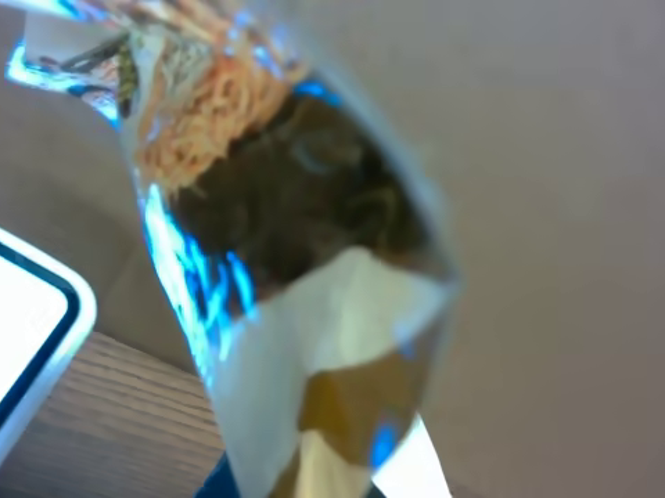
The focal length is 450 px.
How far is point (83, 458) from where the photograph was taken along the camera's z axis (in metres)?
0.236

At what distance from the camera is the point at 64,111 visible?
0.233m

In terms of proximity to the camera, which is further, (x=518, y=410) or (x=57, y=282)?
(x=518, y=410)

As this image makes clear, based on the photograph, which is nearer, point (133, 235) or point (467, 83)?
point (467, 83)

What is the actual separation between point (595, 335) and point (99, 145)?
0.383 m

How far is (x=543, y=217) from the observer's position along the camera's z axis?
11.94 inches

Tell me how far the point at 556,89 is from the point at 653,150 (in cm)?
7.9

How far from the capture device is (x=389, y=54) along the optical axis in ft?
0.774

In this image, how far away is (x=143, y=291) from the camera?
30.5cm

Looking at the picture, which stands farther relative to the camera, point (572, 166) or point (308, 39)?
point (572, 166)

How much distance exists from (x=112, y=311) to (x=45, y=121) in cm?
14.0

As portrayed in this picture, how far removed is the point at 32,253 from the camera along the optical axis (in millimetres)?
200

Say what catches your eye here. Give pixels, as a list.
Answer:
- packet (293, 249)

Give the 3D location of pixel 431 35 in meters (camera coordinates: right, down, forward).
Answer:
(0.050, -0.109, 0.233)

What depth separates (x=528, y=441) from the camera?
45.1 cm

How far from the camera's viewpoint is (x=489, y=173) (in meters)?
0.282

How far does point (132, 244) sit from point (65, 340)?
10.4cm

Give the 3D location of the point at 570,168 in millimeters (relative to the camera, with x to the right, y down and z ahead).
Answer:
(142, -49, 284)
